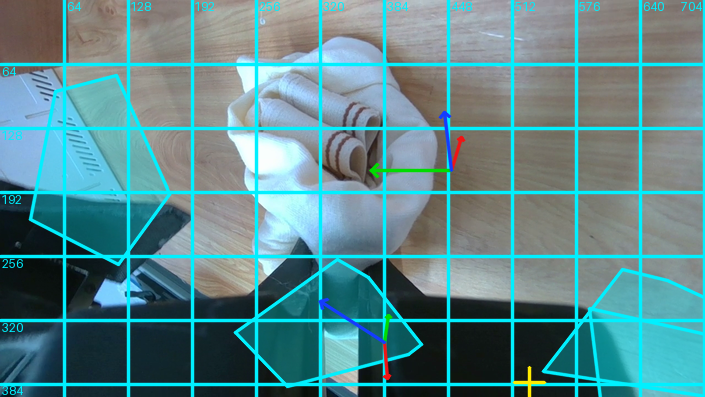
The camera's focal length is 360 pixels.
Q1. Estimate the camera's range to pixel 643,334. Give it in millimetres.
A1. 111 millimeters.

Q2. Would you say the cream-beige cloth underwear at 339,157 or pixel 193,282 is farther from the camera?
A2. Pixel 193,282.

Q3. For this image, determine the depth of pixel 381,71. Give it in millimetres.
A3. 118 millimeters.

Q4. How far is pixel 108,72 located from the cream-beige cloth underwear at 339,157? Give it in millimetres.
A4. 260 millimeters.

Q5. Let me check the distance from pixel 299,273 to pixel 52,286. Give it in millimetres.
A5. 164 millimeters.

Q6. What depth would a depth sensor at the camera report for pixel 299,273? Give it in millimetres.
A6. 94 millimeters.

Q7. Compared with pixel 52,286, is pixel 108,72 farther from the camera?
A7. Yep.

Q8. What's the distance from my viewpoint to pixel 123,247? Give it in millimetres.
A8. 180 millimeters.

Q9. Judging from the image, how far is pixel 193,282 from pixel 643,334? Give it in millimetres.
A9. 384 millimeters.

